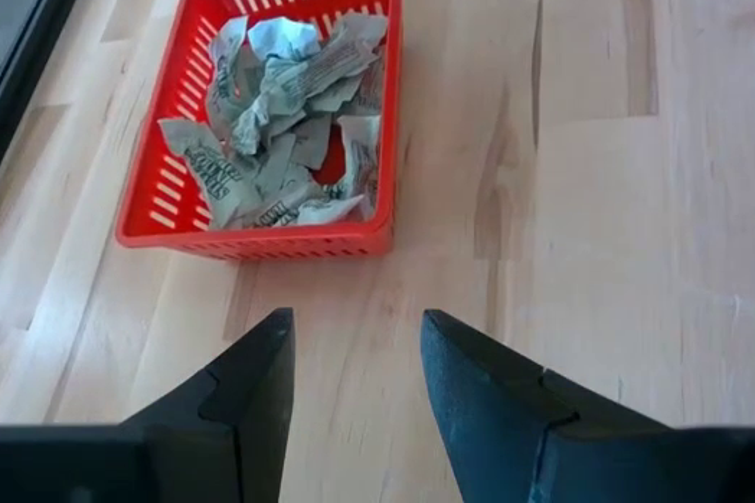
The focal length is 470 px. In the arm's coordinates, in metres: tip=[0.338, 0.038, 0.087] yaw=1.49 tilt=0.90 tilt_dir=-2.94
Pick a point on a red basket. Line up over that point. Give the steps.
Red basket: pixel (163, 221)
Going straight down, the gripper lands at: (416, 395)
Error right in the picture ~ -0.097 m
Error up in the picture ~ 0.073 m
Picture right, in the arm's axes = (cos(yaw), sin(yaw)) = (cos(1.49), sin(1.49)) = (0.081, 0.997)
Picture up, in the arm's axes = (-sin(yaw), cos(yaw)) = (-0.997, 0.081)
Move = error right * picture right + error up * picture up = -0.097 * (0.081, 0.997) + 0.073 * (-0.997, 0.081) = (-0.081, -0.091) m
Goal = tip + move = (0.338, 0.038) + (-0.081, -0.091) = (0.257, -0.053) m
Length of the move = sqrt((-0.081)**2 + (-0.091)**2) = 0.122 m
Already lined up (within 0.02 m)? 0.122 >= 0.02, so no
